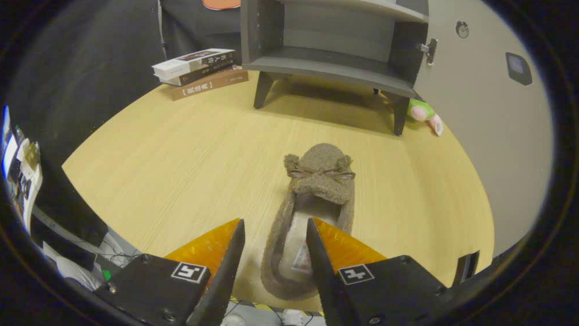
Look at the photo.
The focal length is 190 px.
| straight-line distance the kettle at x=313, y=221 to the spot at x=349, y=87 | Kettle not visible |
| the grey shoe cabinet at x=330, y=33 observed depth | 43.8 cm |
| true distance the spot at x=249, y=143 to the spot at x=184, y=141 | 13.5 cm |
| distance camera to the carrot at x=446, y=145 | No carrot visible |
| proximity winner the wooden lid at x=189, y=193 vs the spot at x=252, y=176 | Wooden lid not found |
